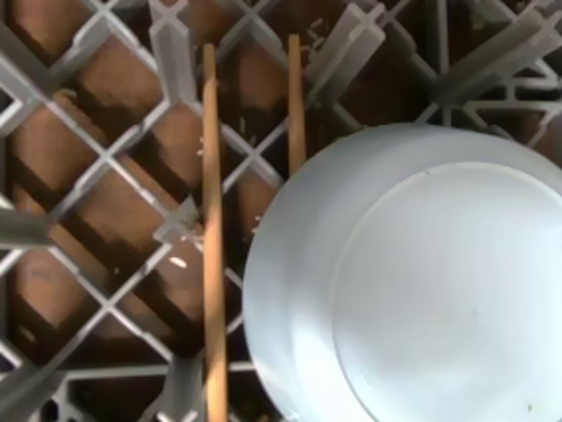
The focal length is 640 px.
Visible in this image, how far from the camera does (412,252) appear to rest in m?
0.170

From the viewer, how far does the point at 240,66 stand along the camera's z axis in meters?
0.259

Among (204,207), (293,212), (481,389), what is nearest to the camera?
(481,389)

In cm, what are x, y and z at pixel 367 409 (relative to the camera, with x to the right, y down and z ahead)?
(2.3, 5.2, 16.6)

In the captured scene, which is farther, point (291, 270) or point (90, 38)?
point (90, 38)

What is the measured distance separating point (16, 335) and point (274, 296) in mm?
118

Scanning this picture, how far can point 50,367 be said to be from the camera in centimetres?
23.2

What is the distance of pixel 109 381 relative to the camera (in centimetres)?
24.6

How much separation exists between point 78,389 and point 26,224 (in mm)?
71

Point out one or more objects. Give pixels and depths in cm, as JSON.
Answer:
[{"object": "chopsticks", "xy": [210, 268], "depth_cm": 23.4}, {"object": "bowl", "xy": [436, 300], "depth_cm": 17.0}]

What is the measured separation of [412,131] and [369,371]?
0.069m

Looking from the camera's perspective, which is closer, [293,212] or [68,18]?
[293,212]

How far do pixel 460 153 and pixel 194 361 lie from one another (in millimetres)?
123

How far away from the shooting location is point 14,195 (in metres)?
0.250

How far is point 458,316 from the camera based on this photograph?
0.171 metres

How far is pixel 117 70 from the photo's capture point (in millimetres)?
257

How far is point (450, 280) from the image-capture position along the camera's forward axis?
0.171 metres

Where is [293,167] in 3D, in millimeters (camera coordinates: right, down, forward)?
(5, -16, 237)
